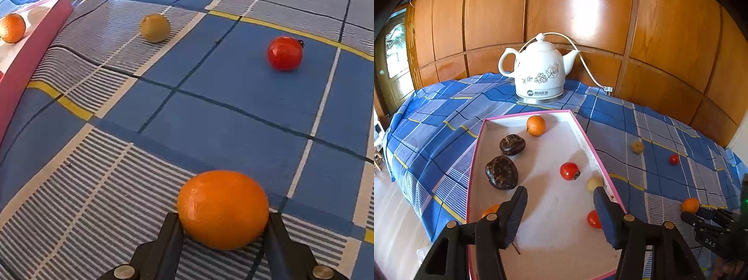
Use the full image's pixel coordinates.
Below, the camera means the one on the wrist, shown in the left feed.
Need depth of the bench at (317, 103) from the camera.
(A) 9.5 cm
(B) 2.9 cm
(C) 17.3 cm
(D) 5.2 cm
C
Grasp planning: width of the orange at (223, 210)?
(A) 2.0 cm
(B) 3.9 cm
B
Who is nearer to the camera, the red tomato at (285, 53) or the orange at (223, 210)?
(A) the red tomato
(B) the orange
B
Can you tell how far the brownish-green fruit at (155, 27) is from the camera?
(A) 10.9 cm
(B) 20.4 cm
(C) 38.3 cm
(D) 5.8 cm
B
